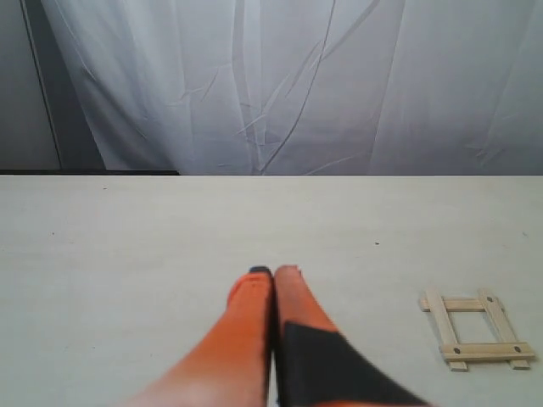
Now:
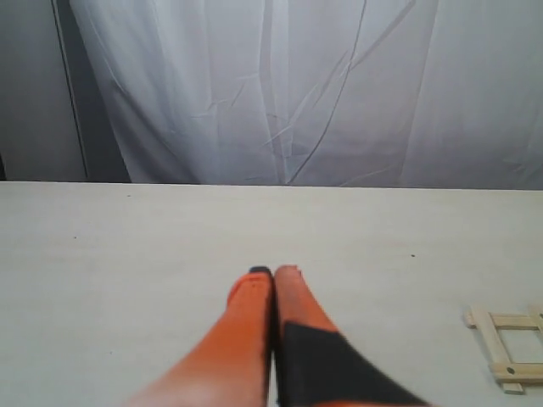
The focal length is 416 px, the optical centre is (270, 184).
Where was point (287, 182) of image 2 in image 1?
[260, 169]
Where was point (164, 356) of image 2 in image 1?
[144, 348]
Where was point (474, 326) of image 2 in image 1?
[428, 310]
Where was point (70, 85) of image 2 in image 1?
[39, 71]
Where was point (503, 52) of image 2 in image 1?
[466, 44]
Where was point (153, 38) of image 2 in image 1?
[123, 27]
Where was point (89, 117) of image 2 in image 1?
[60, 103]
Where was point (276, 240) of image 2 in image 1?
[249, 231]
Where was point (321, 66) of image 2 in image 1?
[292, 57]
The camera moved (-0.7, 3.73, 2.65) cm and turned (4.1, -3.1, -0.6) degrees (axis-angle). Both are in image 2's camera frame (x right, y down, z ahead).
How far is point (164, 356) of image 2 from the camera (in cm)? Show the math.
Match in image 1: (144, 348)
Lens distortion: small
Corrected for the turn = (144, 348) rotated by (-4.1, 3.1, 0.6) degrees = (163, 379)
Shift in y = 379 − 356 = 23 px
Pixels from centre = 379 − 184 = 195 px
Depth = (focal length × move down − pixels from centre × move ahead) / shift = (416 × 3.73 − 195 × 2.65) / 23 = (1551.68 − 516.75) / 23 = 1034.93 / 23 = 45.0 cm
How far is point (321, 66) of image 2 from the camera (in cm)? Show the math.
Match in image 1: (292, 57)
Lens distortion: small
Corrected for the turn = (292, 57) rotated by (-4.1, 3.1, 0.6) degrees = (315, 89)
Shift in y = 89 − 66 = 23 px
Pixels from centre = 89 − 184 = -95 px
Depth = (focal length × move down − pixels from centre × move ahead) / shift = (416 × 3.73 − (-95) × 2.65) / 23 = (1551.68 − (-251.75)) / 23 = 1803.43 / 23 = 78.4 cm
